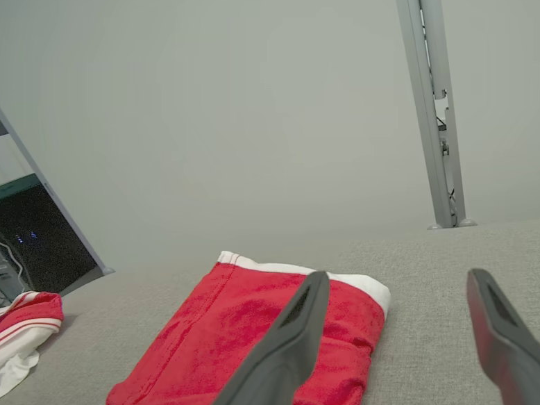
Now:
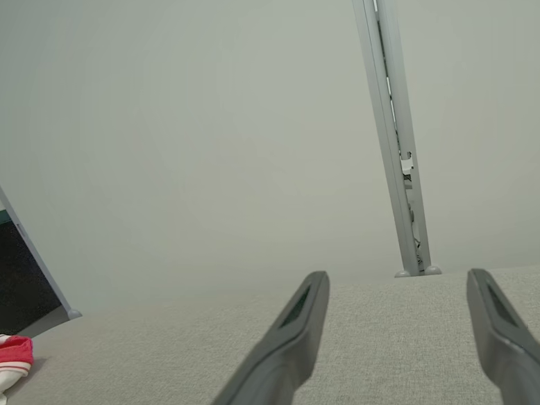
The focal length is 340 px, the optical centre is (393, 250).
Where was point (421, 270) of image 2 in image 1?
[455, 224]
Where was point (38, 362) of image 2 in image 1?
[69, 318]
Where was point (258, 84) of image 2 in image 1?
[275, 17]
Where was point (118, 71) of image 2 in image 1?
[126, 11]
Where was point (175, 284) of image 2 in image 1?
[203, 240]
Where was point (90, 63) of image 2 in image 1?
[96, 4]
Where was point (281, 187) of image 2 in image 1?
[304, 135]
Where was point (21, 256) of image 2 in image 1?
[56, 217]
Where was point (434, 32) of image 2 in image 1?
out of view
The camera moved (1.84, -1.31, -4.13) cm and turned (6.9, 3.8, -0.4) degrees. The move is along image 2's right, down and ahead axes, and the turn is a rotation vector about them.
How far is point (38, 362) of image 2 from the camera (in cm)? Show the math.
Same point in image 1: (69, 318)
Lens distortion: too large to triangulate
Depth by eye ~ 42.7 cm
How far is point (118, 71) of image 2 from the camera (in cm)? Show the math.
Same point in image 1: (126, 11)
Lens distortion: too large to triangulate
Depth by eye ~ 66.2 cm
